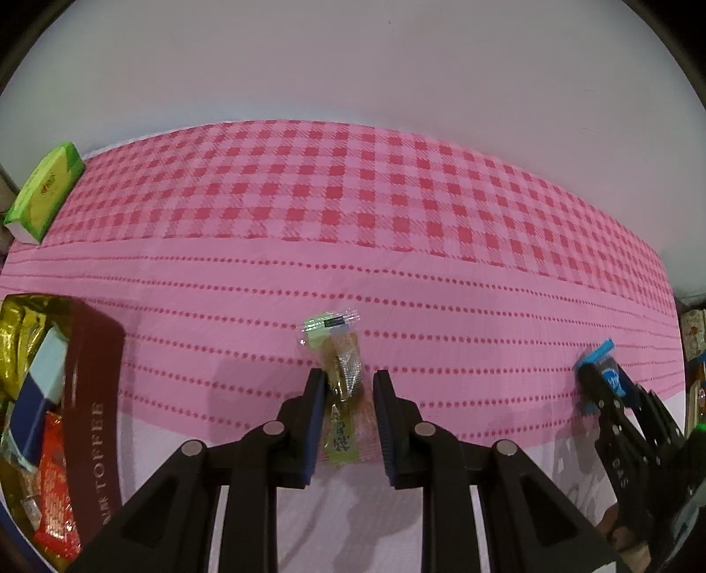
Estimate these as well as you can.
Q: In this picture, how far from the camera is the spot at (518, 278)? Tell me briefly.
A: The range from the camera to the spot at (518, 278) is 7.0 in.
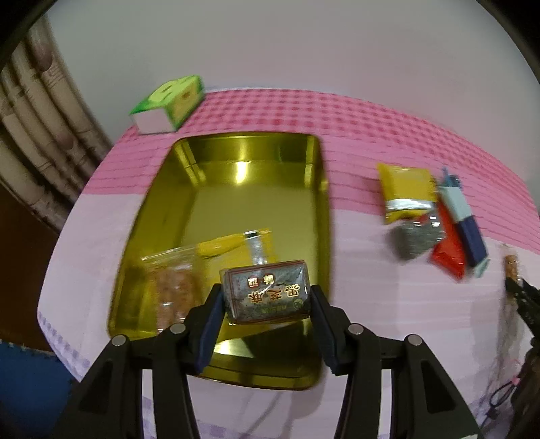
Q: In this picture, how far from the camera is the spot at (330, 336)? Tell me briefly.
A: The range from the camera to the spot at (330, 336) is 2.9 in.
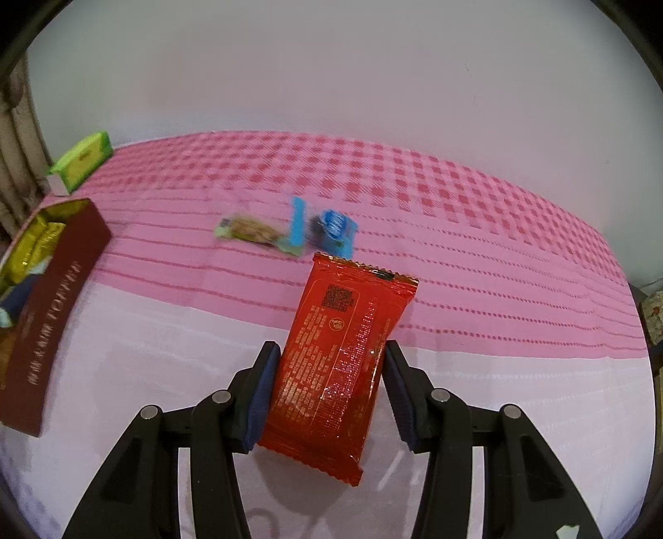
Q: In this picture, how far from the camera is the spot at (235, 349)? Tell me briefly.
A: The range from the camera to the spot at (235, 349) is 5.6 in.
